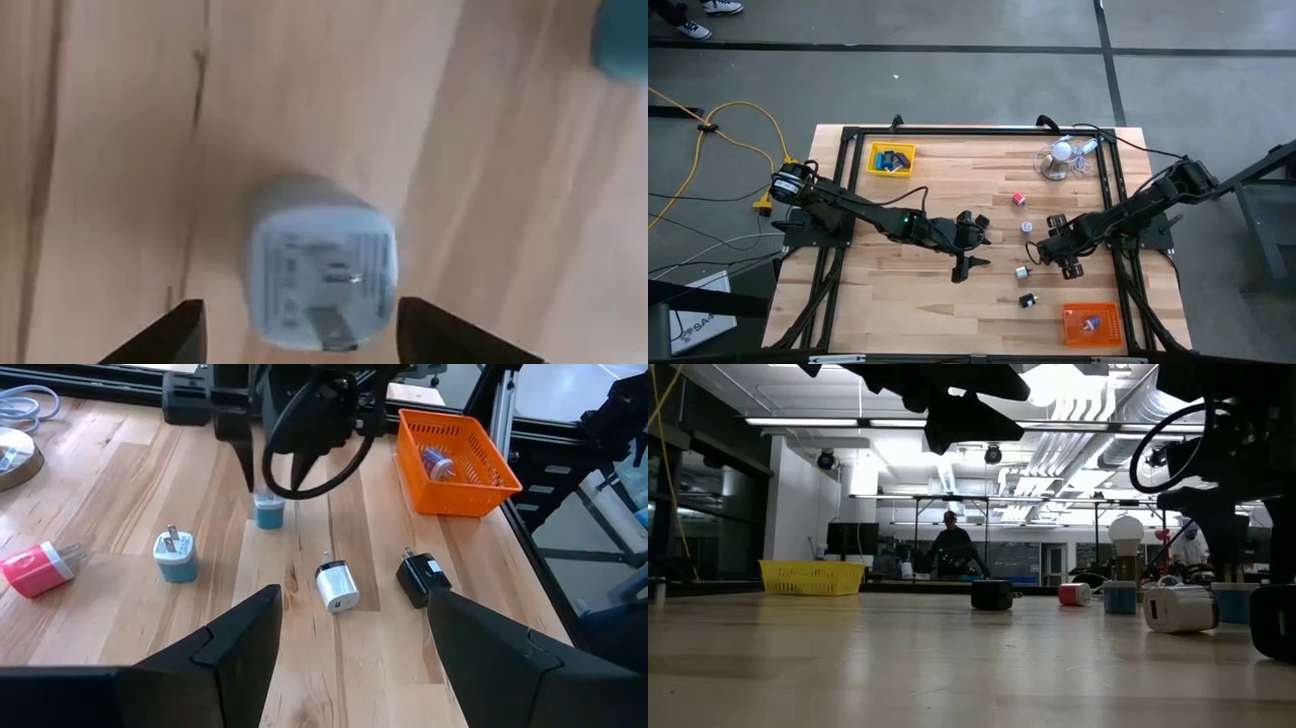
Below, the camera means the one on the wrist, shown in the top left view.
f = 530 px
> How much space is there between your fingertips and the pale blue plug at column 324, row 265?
0.5 in
